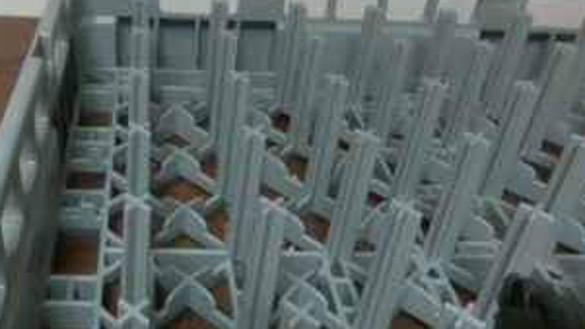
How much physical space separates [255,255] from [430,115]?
0.148 m

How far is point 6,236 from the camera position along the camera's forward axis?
22.7 centimetres

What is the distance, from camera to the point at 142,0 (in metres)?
0.444

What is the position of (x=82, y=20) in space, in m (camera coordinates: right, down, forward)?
(-0.153, -0.105, 0.437)

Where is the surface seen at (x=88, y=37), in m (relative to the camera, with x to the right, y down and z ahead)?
(-0.151, -0.093, 0.447)

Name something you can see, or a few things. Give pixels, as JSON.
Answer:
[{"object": "rack", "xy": [331, 207]}]

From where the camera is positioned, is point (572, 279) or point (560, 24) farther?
point (560, 24)

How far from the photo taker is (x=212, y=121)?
16.98 inches

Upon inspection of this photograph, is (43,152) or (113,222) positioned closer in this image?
(43,152)

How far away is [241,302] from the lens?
285 millimetres

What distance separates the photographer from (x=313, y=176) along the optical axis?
381 mm

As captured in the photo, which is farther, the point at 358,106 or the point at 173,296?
the point at 358,106

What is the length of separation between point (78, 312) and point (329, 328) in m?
0.116

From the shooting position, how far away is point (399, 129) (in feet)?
1.518

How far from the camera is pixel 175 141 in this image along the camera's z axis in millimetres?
425

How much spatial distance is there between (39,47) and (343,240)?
18.7 centimetres

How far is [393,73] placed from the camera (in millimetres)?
423

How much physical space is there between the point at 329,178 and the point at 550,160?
6.66 inches
